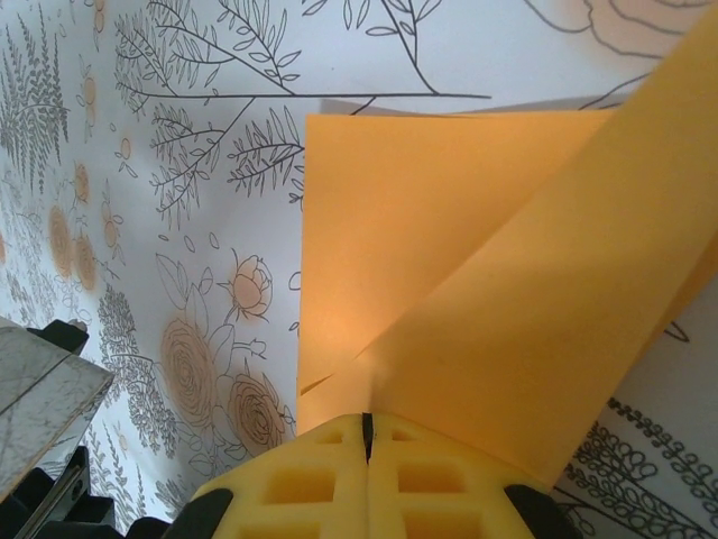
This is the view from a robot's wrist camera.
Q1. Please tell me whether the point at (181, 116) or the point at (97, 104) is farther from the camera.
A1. the point at (97, 104)

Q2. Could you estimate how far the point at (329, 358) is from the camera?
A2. ~101 millimetres

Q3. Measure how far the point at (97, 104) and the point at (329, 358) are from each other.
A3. ~160 millimetres

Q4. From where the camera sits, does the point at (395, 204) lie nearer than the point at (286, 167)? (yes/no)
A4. yes

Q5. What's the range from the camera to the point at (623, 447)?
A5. ~63 millimetres

